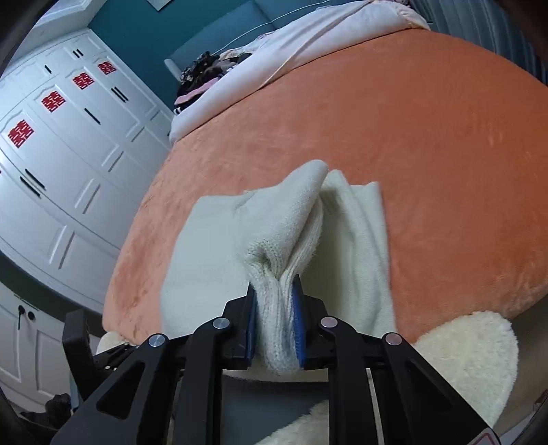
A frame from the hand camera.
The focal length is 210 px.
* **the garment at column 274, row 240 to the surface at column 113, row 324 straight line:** 62.7 cm
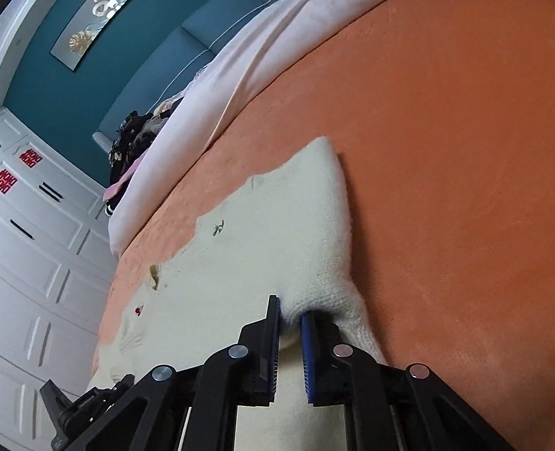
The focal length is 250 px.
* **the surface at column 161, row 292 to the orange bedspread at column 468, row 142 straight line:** 37.4 cm
